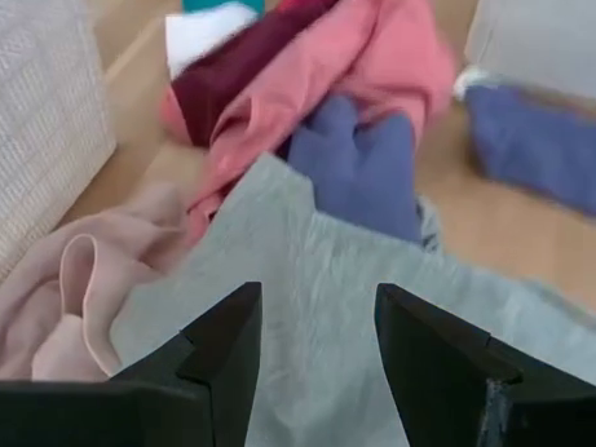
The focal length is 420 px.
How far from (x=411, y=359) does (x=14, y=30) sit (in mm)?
213

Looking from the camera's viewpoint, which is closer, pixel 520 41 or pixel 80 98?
pixel 80 98

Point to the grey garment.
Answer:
(370,292)

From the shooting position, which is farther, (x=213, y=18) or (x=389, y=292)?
(x=213, y=18)

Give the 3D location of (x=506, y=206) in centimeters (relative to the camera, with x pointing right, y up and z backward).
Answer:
(13.9, 1.2, -29.1)

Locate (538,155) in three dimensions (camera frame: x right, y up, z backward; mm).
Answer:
(165, 47, -299)

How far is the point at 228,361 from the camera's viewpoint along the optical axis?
6.7 cm

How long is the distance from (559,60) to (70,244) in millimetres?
347

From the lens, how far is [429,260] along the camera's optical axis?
18.5cm

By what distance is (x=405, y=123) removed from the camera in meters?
0.22

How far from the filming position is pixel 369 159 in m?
0.20

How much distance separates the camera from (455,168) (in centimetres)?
30.7

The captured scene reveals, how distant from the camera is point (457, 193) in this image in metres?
0.29

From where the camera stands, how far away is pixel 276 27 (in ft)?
0.87

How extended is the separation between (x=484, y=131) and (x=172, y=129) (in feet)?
0.73

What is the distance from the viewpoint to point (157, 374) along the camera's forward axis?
2.35 inches

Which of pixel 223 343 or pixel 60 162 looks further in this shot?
pixel 60 162

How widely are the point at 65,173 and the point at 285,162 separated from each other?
0.15 m
